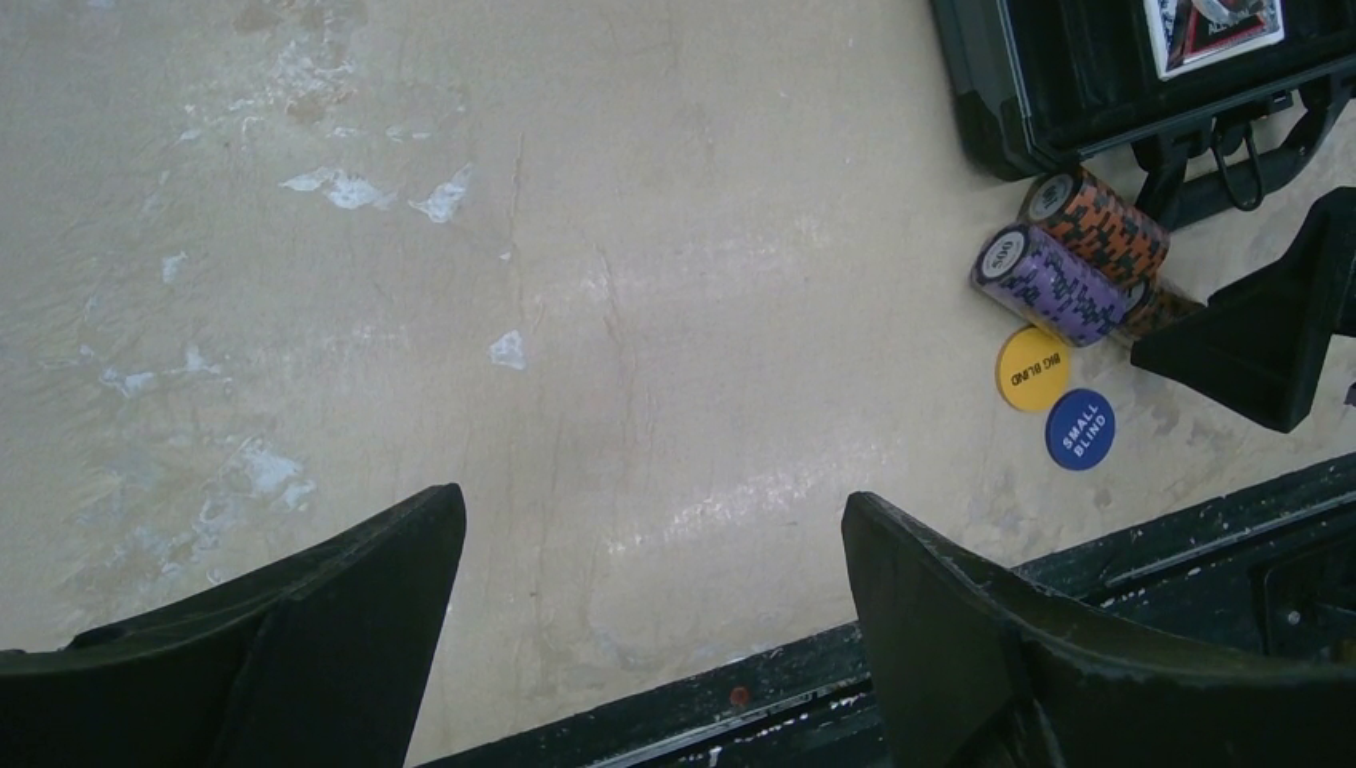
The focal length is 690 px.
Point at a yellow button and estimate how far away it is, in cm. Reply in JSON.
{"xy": [1033, 359], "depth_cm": 38.7}
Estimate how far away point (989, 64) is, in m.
0.32
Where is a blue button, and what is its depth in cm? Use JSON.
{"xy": [1080, 428], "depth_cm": 40.0}
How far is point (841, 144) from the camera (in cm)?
34.5
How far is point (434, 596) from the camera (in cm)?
12.9
